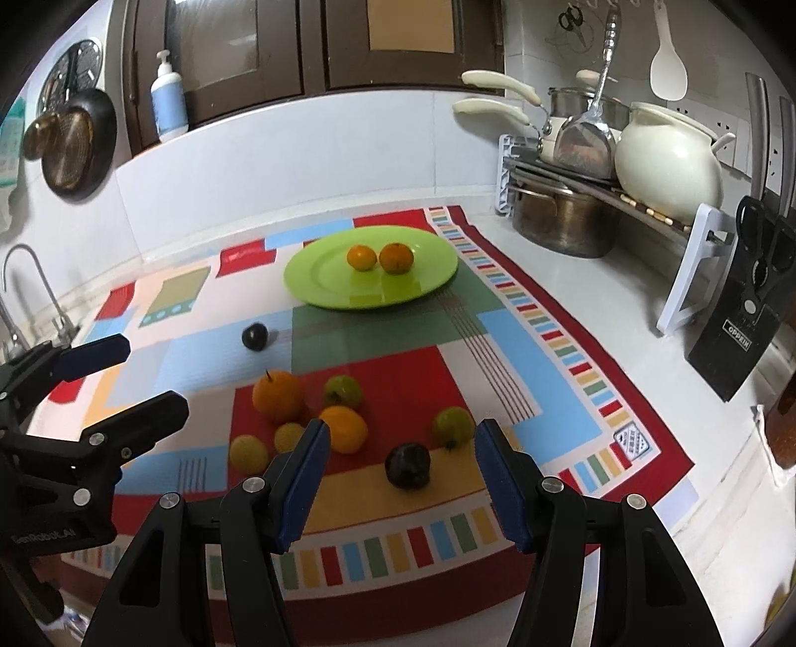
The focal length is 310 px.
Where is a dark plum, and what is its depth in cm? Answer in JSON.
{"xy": [408, 466], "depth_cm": 16.9}
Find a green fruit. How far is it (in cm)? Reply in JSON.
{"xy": [453, 427], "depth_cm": 19.0}
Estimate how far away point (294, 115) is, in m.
0.368
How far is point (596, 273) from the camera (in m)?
0.382
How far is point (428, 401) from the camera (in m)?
0.232
